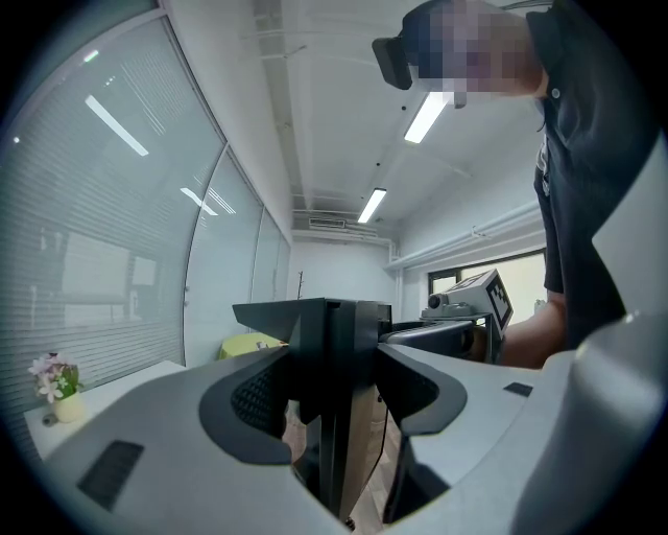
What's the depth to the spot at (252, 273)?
approx. 182.8 centimetres
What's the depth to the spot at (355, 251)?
approx. 439.3 centimetres
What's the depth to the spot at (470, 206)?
approx. 191.4 centimetres
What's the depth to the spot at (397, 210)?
approx. 348.8 centimetres
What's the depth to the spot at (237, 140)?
approx. 107.1 centimetres
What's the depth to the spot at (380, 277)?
approx. 429.9 centimetres
